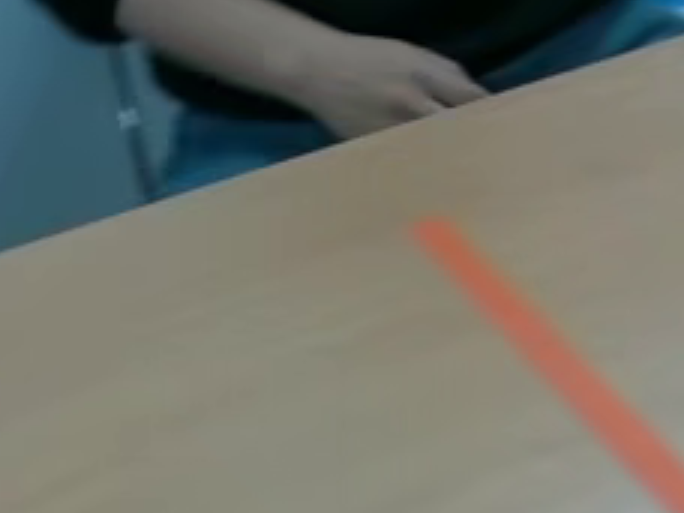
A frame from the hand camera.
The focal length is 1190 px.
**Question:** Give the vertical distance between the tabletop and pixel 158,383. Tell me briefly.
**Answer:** It's 0.000 meters up.

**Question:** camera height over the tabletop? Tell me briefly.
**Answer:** The camera is at 0.327 meters.

